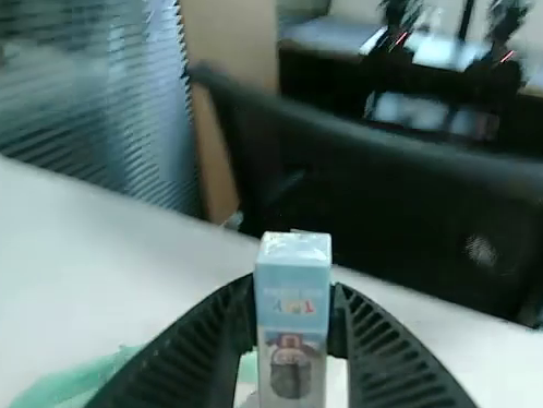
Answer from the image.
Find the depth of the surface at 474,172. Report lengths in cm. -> 48.2 cm.
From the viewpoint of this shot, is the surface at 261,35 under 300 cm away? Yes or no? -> Yes.
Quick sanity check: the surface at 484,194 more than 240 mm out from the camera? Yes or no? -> Yes.
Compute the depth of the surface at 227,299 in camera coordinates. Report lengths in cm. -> 12.0 cm.
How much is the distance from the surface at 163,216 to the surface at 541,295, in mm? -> 479 mm.
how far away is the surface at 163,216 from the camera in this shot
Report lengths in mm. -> 647 mm.
